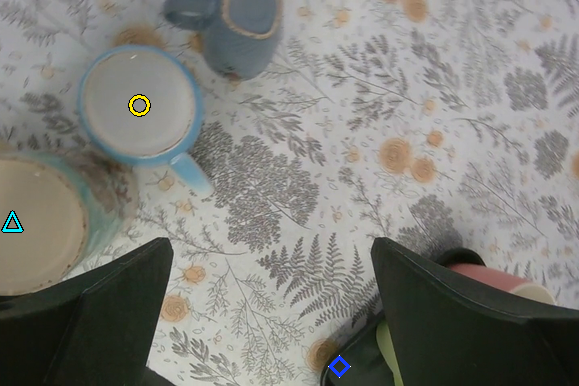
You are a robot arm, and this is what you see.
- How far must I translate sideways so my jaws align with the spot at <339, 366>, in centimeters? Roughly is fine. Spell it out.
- seven centimetres right
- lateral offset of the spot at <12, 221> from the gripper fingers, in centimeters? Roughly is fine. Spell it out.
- thirteen centimetres left
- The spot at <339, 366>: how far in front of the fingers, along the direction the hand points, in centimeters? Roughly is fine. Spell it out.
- two centimetres
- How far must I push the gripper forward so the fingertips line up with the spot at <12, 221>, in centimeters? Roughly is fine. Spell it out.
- two centimetres
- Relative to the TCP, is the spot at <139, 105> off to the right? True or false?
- false
